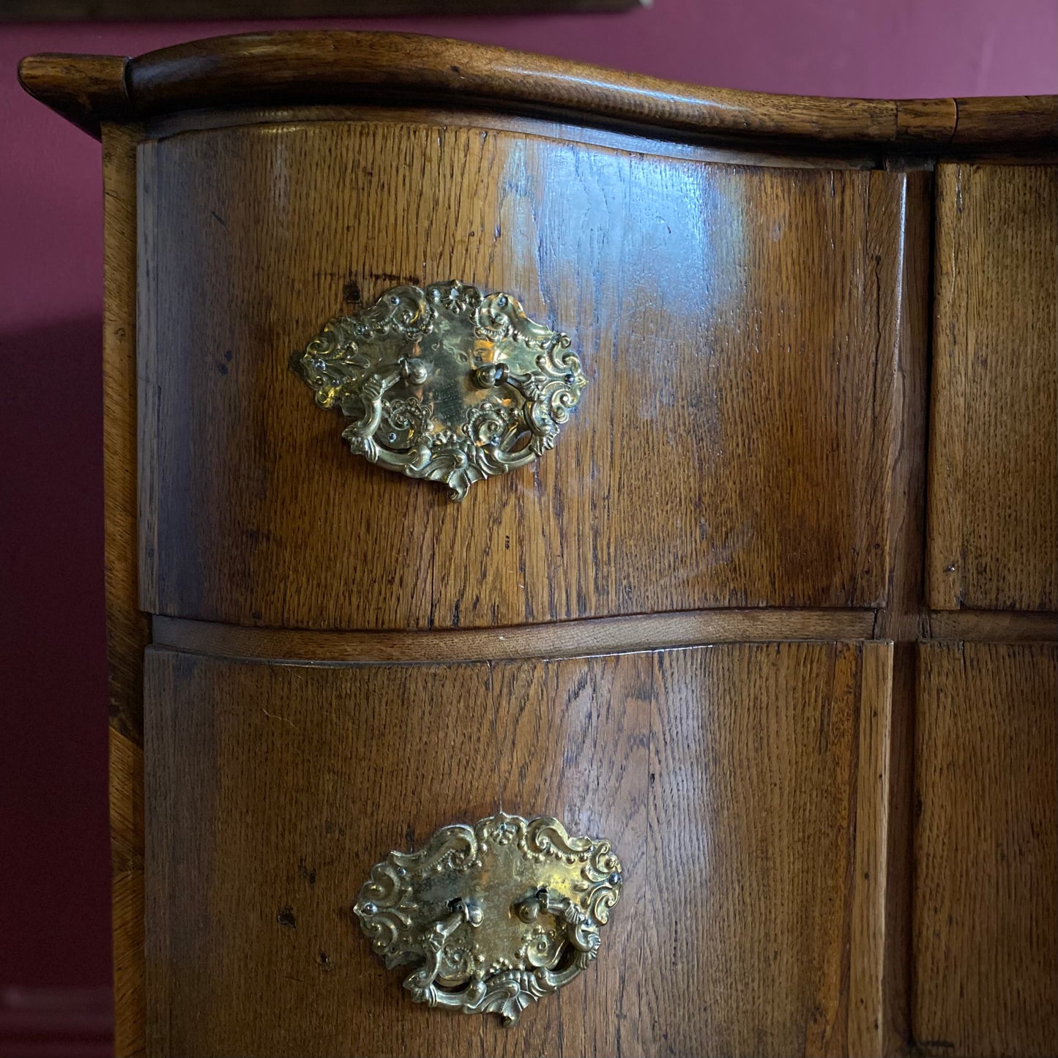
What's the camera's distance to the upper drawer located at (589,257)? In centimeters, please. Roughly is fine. 68
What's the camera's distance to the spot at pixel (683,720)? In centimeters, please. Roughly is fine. 72
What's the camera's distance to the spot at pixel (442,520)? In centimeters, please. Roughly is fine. 66
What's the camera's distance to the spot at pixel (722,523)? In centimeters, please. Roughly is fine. 72
